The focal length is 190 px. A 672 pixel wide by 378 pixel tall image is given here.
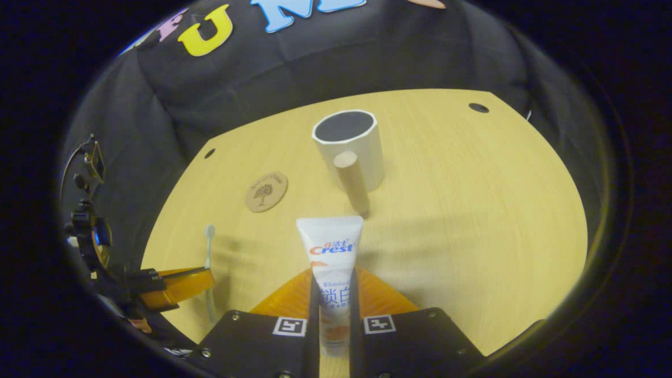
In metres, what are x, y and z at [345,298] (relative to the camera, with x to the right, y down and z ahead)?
(0.007, 0.090, 0.113)

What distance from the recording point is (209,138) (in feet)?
2.272

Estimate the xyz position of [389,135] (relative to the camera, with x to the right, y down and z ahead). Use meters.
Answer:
(0.100, -0.114, 0.322)

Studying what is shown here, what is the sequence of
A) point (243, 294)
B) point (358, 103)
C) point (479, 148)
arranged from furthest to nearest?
1. point (358, 103)
2. point (479, 148)
3. point (243, 294)

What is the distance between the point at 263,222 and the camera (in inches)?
10.52

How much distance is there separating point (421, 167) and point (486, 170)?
0.110 m

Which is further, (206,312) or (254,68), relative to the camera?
(254,68)

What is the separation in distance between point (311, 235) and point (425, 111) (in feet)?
1.286

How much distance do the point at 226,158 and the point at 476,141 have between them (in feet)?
1.970

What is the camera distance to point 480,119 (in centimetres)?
28.4

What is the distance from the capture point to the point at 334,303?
11.2cm

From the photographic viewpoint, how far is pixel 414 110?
361mm

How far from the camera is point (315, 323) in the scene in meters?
0.070

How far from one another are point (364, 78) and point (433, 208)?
50.7 cm

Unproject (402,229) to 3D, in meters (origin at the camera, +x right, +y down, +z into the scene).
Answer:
(0.077, 0.053, 0.199)

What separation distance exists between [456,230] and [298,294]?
181 mm

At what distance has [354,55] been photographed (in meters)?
0.417

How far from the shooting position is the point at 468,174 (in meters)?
0.215

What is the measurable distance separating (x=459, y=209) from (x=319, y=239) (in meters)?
0.178

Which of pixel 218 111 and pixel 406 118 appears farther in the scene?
pixel 218 111

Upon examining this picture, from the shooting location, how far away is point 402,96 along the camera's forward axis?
423mm

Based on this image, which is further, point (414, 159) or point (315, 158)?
point (315, 158)

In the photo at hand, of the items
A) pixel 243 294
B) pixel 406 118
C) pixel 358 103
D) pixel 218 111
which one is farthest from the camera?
pixel 218 111
